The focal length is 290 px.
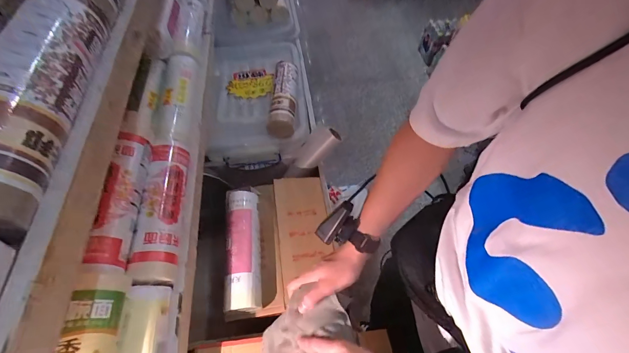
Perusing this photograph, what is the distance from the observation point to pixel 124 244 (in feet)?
1.262

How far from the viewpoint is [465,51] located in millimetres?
307

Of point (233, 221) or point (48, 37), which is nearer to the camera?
point (48, 37)

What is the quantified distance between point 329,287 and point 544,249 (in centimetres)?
26.5

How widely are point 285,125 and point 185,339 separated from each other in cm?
47.9

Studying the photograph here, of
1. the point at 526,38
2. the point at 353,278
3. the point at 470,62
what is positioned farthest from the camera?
the point at 353,278

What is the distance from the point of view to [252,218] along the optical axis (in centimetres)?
61.3

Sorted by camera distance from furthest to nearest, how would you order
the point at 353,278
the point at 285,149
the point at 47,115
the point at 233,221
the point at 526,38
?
the point at 285,149 → the point at 233,221 → the point at 353,278 → the point at 526,38 → the point at 47,115

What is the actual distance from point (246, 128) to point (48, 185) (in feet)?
1.872

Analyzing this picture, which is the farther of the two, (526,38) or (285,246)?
(285,246)

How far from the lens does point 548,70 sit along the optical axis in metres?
0.247

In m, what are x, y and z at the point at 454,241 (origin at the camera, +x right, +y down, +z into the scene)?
(0.197, 0.091, 0.406)

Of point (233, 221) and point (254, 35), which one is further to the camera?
point (254, 35)

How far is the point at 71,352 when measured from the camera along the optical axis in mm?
285

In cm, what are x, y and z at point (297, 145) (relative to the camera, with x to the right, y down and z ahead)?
(-4.6, -8.3, 76.9)

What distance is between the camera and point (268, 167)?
806 mm

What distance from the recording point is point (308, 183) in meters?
0.704

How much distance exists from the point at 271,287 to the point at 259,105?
0.489m

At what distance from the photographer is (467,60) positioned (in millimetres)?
306

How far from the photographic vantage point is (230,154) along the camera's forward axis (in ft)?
2.449

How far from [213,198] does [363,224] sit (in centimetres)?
43.0

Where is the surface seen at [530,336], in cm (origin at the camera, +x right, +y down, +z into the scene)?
(20.1, 14.9, 26.8)

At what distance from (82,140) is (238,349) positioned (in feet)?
1.217
